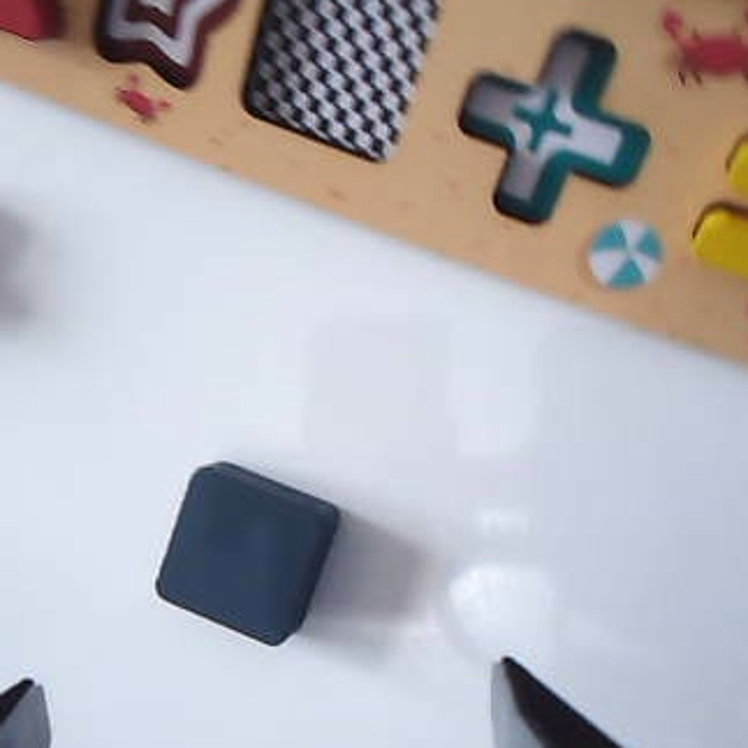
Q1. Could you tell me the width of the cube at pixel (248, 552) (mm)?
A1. Approx. 34 mm.

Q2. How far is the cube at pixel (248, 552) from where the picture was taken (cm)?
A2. Approx. 22.4 cm.

